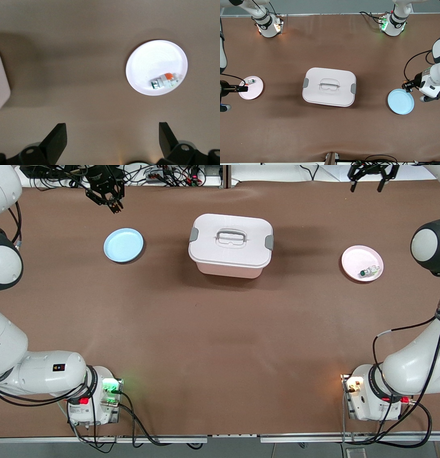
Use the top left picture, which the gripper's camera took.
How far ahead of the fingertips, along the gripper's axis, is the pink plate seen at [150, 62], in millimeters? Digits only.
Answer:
313
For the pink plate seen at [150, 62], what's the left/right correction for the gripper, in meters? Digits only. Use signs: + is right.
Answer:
+0.096
